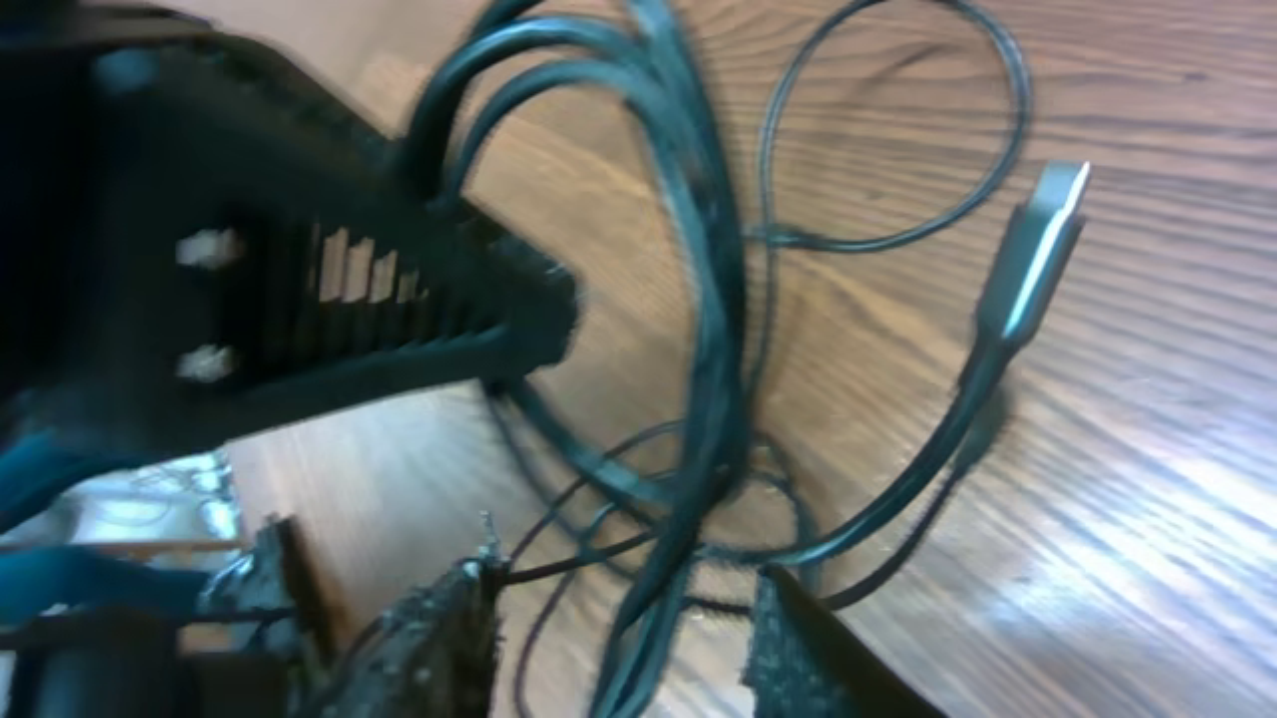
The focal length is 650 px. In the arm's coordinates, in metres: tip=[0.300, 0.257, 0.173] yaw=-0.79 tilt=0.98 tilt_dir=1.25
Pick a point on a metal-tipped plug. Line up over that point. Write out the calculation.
Metal-tipped plug: at (1044, 228)
Spot straight below the gripper: (916, 619)
Offset right in the picture ≈ 0.062 m
Offset up in the picture ≈ 0.053 m
Picture right, in the arm's axes = (cos(yaw), sin(yaw)) = (cos(-0.79), sin(-0.79)) = (0.704, -0.710)
Picture up, in the arm's axes = (-sin(yaw), cos(yaw)) = (0.710, 0.704)
Move = offset right × picture right + offset up × picture up = 0.062 × (0.704, -0.710) + 0.053 × (0.710, 0.704) = (0.081, -0.007) m
New position = tip + move = (0.300, 0.257) + (0.081, -0.007) = (0.381, 0.250) m
Length of the move = √(0.081² + (-0.007)²) = 0.081 m
Lined up before moving (within 0.02 m)? 0.081 ≥ 0.02, so no
